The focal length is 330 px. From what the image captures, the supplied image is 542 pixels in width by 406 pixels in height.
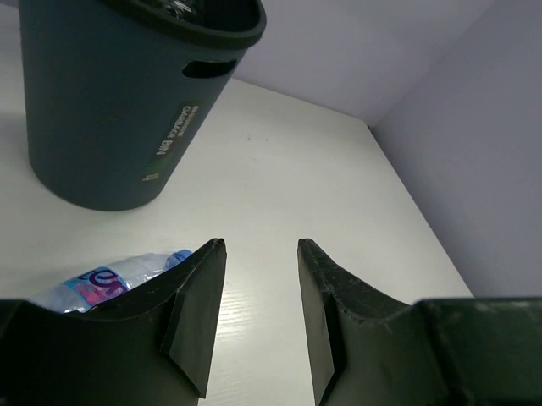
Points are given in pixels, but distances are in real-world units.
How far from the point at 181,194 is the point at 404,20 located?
0.646m

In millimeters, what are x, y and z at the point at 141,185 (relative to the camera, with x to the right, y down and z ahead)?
(-144, -24, 359)

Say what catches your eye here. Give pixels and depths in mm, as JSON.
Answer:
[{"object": "blue-capped bottle", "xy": [102, 281], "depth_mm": 265}]

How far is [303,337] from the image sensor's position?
41.5cm

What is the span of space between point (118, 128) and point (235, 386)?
27.4 cm

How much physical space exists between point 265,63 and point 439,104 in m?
0.464

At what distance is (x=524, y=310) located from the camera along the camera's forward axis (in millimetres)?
33

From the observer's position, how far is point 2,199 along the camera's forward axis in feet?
1.076

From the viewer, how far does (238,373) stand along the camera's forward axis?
347 millimetres

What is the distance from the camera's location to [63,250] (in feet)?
1.079

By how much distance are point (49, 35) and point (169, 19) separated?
0.304ft

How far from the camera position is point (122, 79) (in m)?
0.244

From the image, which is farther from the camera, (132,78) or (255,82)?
(255,82)

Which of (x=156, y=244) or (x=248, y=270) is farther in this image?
(x=248, y=270)

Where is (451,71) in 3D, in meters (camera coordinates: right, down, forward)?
(0.450, -0.344, 0.827)

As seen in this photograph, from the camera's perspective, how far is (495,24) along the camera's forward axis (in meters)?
0.750

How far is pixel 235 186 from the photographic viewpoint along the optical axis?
1.695 feet

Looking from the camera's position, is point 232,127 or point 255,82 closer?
point 232,127
